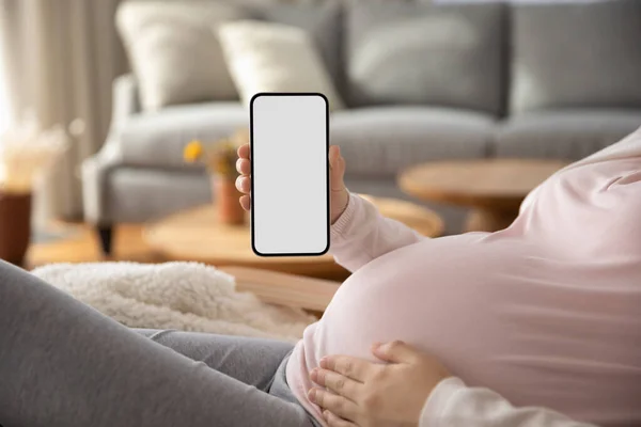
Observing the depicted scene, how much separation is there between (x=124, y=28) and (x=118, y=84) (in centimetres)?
24

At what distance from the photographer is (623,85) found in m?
3.24

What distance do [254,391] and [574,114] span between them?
8.50ft

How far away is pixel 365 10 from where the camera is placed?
11.5 ft

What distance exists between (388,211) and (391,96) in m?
1.29

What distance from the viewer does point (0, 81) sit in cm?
341

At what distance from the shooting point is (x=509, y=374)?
720mm

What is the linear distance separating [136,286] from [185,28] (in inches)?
95.4

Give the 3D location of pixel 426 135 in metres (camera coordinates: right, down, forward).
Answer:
(0.38, -0.28, 2.90)

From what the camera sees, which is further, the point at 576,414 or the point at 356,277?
the point at 356,277

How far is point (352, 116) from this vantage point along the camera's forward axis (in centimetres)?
308

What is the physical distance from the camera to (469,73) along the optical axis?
3.35m

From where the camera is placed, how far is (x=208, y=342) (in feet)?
3.06

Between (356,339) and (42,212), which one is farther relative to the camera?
(42,212)

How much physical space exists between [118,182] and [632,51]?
211 centimetres

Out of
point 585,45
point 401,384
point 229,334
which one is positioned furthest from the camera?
point 585,45

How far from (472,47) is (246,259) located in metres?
1.94

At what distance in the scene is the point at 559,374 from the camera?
0.71 meters

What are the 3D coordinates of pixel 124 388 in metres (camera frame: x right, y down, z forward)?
(-0.17, 0.15, 0.70)

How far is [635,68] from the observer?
127 inches

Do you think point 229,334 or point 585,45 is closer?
point 229,334

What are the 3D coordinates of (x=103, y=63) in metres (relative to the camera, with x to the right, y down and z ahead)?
(-1.01, -0.70, 3.75)

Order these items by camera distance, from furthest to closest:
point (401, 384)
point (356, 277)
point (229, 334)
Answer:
point (229, 334)
point (356, 277)
point (401, 384)
